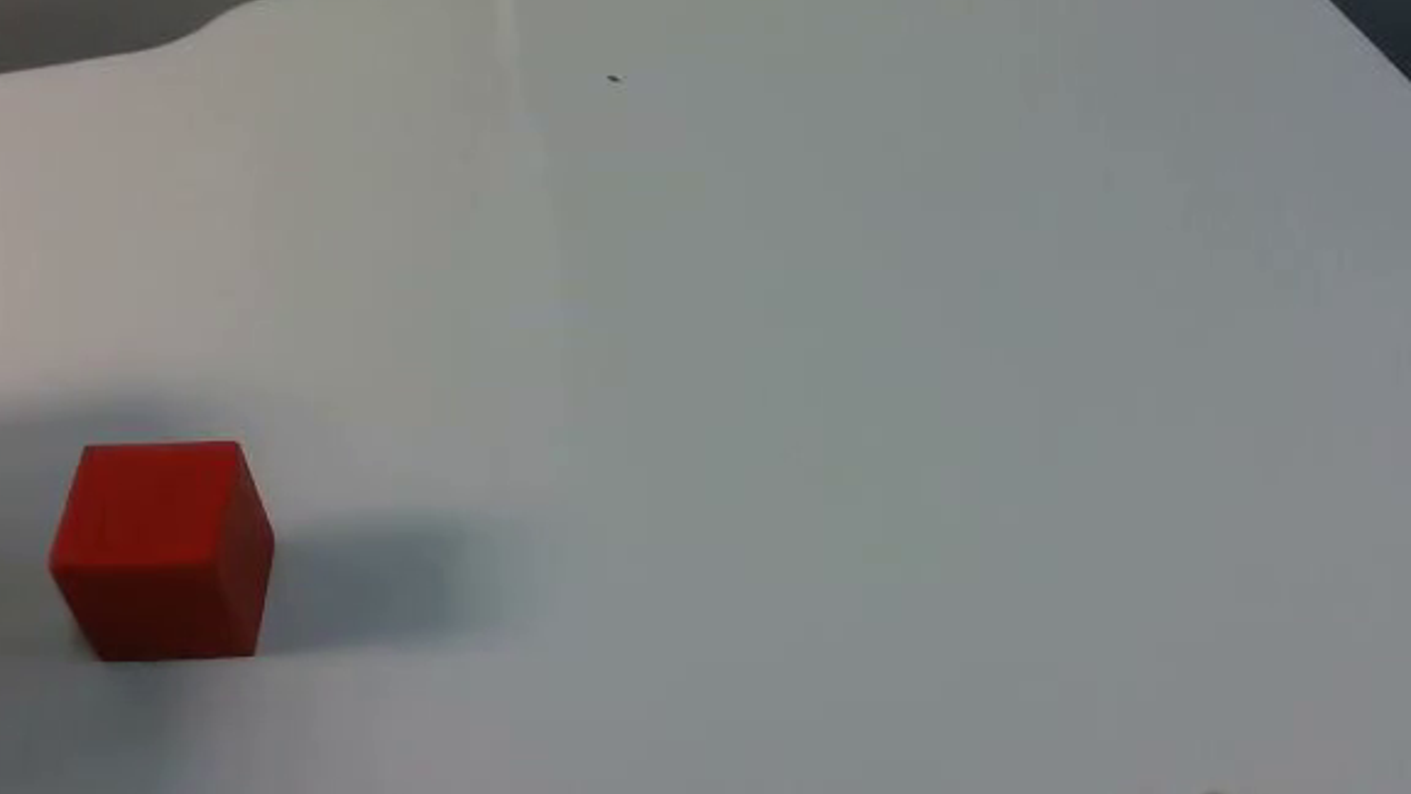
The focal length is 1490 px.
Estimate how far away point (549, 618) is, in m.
0.488
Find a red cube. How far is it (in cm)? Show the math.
Pixel: (162, 557)
Edge pixels: (52, 556), (272, 547)
Apparent size = sqrt((272 - 52)**2 + (556 - 547)**2) = 220 px
Real size ~ 7.2 cm
Depth = focal length * real size / apparent size = 1490 * 7.2 / 220 = 48.8 cm
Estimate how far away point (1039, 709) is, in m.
0.457
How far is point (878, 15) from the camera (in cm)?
70.6
